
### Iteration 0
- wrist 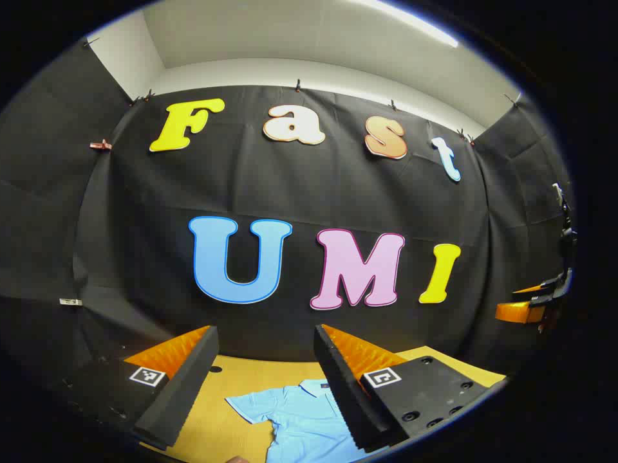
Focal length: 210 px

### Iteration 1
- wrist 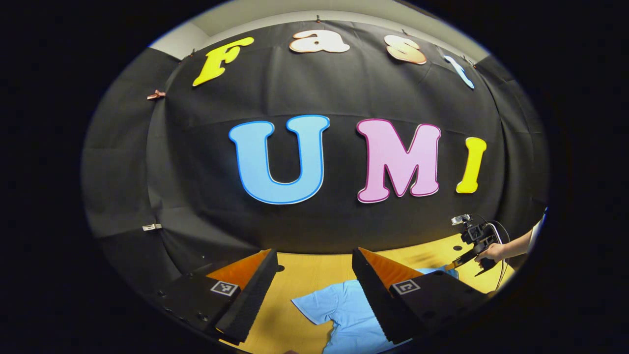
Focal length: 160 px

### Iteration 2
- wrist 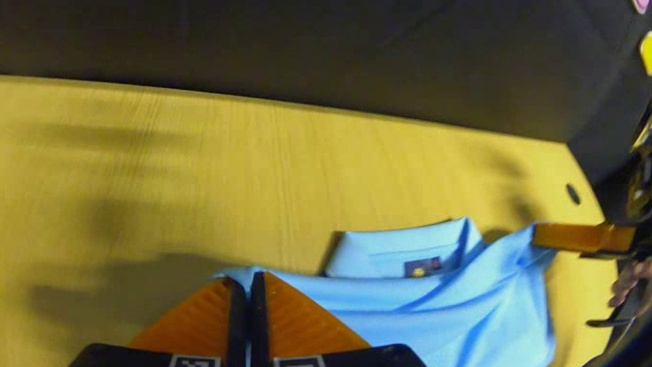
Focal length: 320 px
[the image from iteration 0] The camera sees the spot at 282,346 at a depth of 66.7 cm.
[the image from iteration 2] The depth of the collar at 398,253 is 25.4 cm.
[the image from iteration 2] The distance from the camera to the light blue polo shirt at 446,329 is 21.8 cm.
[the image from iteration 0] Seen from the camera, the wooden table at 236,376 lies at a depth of 53.6 cm.
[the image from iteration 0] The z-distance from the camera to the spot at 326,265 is 68.3 cm.
